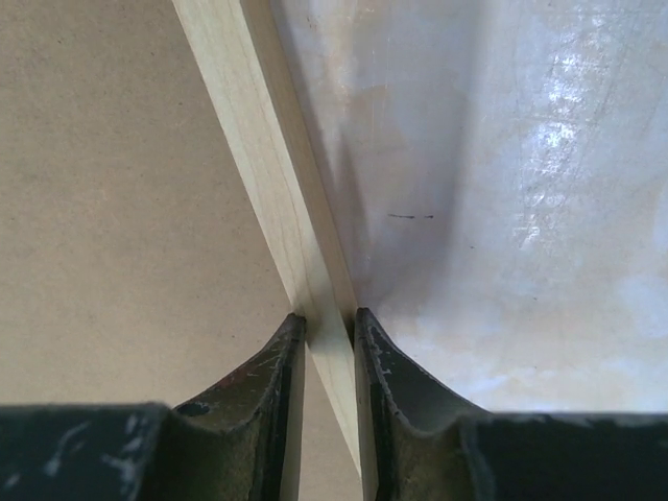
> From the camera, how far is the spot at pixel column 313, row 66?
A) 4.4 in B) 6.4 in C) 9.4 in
A) 4.4 in
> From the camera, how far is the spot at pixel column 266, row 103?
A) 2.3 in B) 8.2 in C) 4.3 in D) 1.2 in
C) 4.3 in
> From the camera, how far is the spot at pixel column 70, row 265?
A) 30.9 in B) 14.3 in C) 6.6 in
C) 6.6 in
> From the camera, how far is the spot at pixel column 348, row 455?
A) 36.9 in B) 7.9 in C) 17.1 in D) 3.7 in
B) 7.9 in
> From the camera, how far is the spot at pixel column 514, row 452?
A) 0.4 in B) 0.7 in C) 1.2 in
C) 1.2 in
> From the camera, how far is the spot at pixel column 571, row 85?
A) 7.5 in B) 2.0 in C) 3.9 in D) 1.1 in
C) 3.9 in
